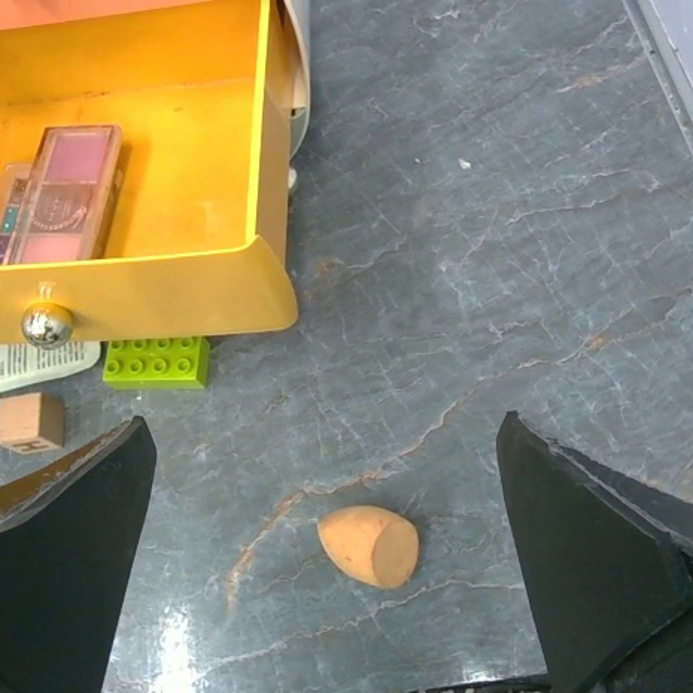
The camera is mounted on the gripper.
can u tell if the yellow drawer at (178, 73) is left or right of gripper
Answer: left
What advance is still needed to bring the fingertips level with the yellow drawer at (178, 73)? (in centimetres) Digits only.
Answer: 28.5
